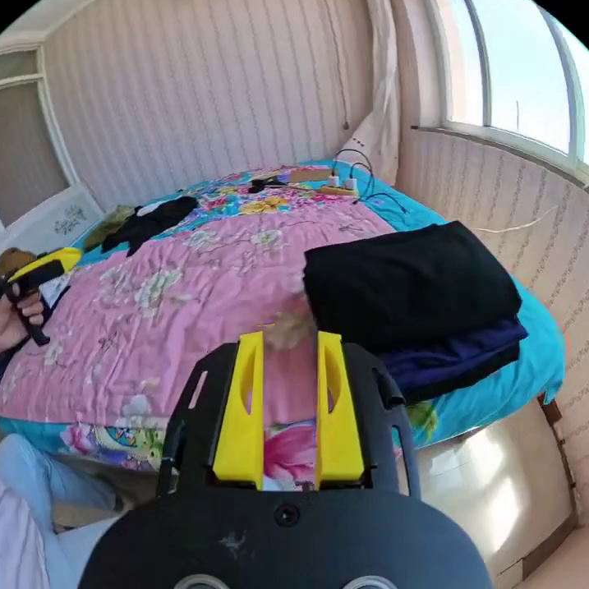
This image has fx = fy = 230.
[request] Where in the image can you see a bed?
[reply] (221, 269)
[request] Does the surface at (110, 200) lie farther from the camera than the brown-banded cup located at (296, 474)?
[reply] There isn't a brown-banded cup in this view.
[request] Locate a folded black garment and estimate the distance from the camera (centimetres).
[reply] (410, 281), 28cm
